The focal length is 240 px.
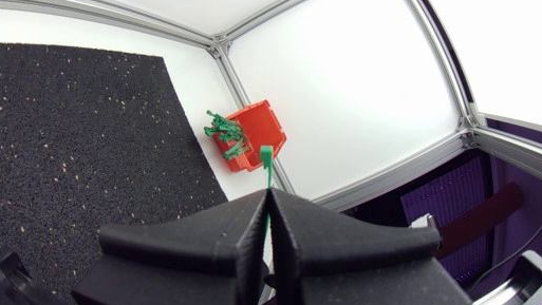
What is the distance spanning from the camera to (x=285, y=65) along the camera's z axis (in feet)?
2.654

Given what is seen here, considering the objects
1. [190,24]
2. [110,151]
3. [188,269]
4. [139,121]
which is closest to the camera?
[188,269]

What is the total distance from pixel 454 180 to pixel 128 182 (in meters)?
3.084

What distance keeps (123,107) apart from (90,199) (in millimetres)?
176

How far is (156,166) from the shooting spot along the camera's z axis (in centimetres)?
37.6

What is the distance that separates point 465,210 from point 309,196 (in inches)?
108.07

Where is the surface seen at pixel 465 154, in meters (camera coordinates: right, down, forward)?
(2.294, 0.094, 2.150)

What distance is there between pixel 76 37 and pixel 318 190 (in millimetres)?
879

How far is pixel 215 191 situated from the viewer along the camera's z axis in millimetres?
505

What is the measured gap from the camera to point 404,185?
244.5 cm

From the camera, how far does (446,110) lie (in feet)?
2.311

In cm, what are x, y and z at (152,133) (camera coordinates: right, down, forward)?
(-21.3, -3.1, 39.4)

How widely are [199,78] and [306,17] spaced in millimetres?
439

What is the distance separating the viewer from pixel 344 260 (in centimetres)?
3.8

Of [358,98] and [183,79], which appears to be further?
[358,98]

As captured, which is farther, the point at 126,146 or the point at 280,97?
the point at 280,97

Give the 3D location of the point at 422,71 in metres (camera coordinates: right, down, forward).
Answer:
(0.542, -0.276, 0.695)

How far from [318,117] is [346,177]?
0.813ft

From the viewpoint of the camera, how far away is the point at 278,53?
80.4 cm

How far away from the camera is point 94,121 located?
280 mm

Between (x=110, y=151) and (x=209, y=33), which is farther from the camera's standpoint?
(x=209, y=33)

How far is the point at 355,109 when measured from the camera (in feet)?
2.593

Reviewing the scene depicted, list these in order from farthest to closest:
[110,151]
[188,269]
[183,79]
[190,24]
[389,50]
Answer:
1. [389,50]
2. [190,24]
3. [183,79]
4. [110,151]
5. [188,269]
